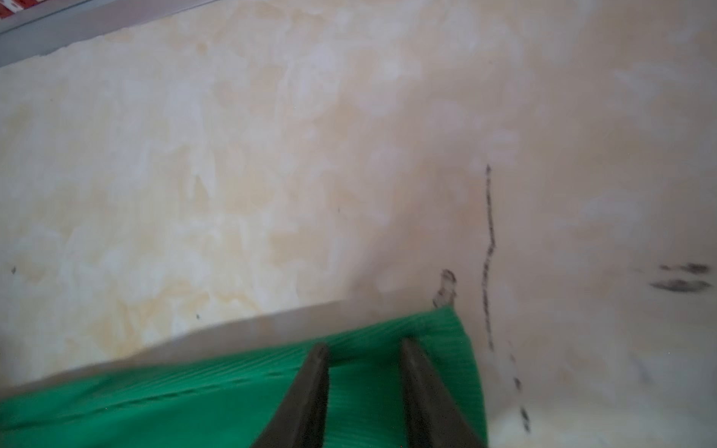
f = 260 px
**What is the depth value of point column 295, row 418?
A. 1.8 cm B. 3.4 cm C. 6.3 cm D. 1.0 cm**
C. 6.3 cm

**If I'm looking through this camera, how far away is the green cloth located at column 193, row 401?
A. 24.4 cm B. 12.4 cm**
B. 12.4 cm

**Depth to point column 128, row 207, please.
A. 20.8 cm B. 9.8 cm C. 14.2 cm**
C. 14.2 cm

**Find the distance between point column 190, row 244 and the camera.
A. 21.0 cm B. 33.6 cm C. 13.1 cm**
C. 13.1 cm

